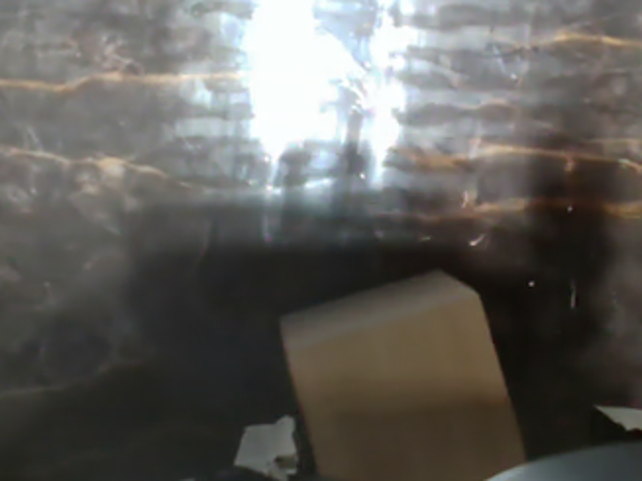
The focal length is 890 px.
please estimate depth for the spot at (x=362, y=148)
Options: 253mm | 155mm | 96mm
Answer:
253mm
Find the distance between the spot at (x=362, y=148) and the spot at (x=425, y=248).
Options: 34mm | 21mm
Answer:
34mm
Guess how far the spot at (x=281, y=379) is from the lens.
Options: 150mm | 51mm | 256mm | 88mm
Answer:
256mm
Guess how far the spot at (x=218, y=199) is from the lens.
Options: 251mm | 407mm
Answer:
251mm
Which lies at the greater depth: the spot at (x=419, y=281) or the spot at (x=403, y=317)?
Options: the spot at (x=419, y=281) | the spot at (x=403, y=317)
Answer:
the spot at (x=419, y=281)
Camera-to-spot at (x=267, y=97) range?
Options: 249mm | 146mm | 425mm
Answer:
249mm
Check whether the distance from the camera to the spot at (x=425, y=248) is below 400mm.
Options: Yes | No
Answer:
Yes
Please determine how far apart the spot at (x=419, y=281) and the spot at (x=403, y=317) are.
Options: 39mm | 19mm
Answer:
39mm
